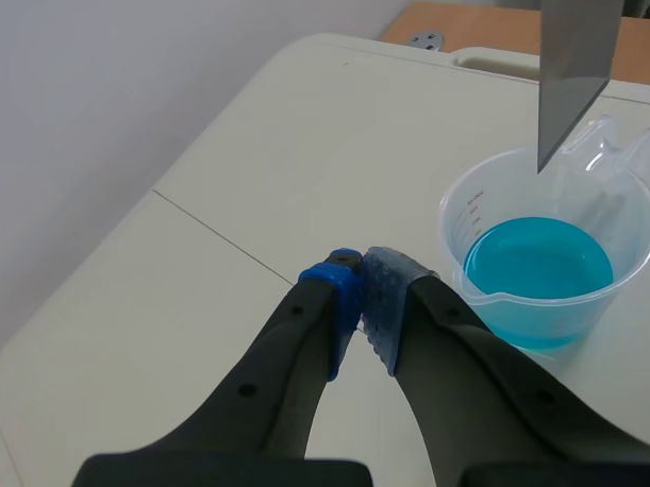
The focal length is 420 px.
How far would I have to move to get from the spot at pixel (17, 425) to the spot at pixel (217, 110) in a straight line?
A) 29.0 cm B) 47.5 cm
B
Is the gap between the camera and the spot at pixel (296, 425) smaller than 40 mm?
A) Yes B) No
B
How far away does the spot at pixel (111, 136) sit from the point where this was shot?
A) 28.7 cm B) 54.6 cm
B
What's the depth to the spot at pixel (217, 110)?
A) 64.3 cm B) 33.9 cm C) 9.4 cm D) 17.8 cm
A
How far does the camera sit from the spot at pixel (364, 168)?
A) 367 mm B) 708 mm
A
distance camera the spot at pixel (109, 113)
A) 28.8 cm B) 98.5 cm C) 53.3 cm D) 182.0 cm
C
